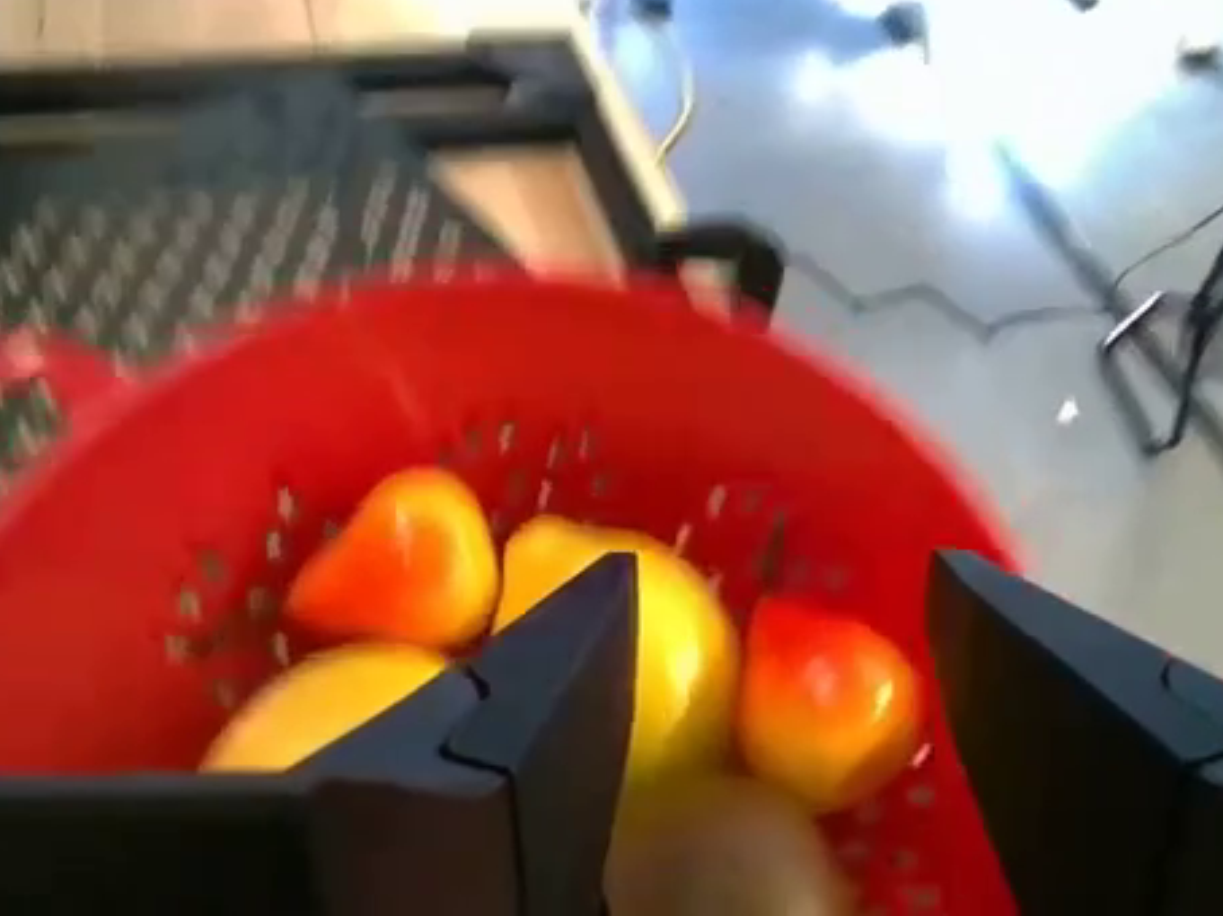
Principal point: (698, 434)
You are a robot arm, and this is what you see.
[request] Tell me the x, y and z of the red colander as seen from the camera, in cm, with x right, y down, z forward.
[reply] (-9.2, 3.2, 12.2)
